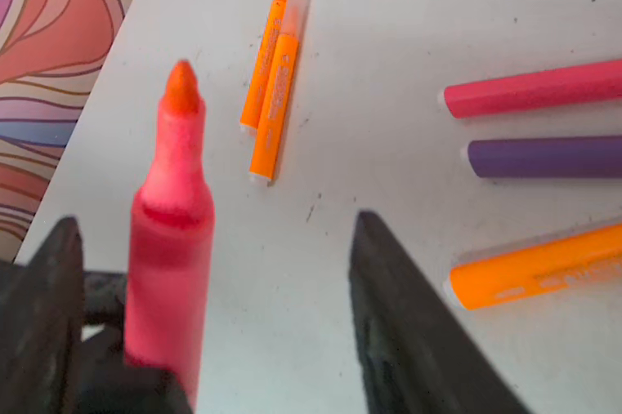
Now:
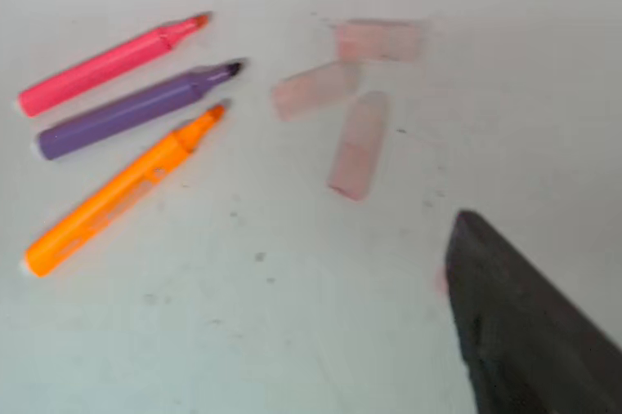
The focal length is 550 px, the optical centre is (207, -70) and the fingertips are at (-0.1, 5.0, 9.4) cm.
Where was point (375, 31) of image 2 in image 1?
out of view
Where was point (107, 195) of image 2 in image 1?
[569, 254]
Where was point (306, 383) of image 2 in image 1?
out of view
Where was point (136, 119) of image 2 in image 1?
[618, 170]
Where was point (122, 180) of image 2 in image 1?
[592, 243]
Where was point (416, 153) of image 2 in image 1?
out of view
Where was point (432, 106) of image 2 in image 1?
out of view
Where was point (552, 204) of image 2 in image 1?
out of view
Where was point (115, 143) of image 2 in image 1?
[580, 189]
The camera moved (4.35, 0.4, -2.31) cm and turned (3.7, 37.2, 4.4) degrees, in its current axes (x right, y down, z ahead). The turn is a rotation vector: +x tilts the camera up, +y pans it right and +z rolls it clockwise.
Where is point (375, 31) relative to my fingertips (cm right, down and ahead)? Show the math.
In image 1: out of view, so can't triangulate
Depth ≈ 25.8 cm
Right of the camera ≈ 7.9 cm
Down from the camera ≈ 4.5 cm
From the fingertips = (right, down, depth) - fingertips = (7.9, 4.5, 25.8) - (-0.1, 5.0, 9.4) = (8.0, -0.5, 16.4) cm
Would the fingertips close on that exact spot? no
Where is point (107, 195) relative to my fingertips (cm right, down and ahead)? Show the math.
In image 1: (569, 254)
Lens distortion: small
Corrected for the turn = (569, 254) rotated by (-3.7, -37.2, -4.4) degrees = (195, 229)
Disparity in x = 195 - 107 = 88 px
Pixels from centre = 195 - 207 = -12 px
Depth = (focal length × move right - pixels from centre × move ahead) / disparity = (550 × 4.35 - (-12) × (-2.31)) / 88 = (2392.5 - 27.72) / 88 = 2364.78 / 88 = 26.9 cm
Right of the camera ≈ -4.8 cm
Down from the camera ≈ 12.1 cm
From the fingertips = (right, down, depth) - fingertips = (-4.8, 12.1, 26.9) - (-0.1, 5.0, 9.4) = (-4.7, 7.1, 17.5) cm
Would the fingertips close on that exact spot? no
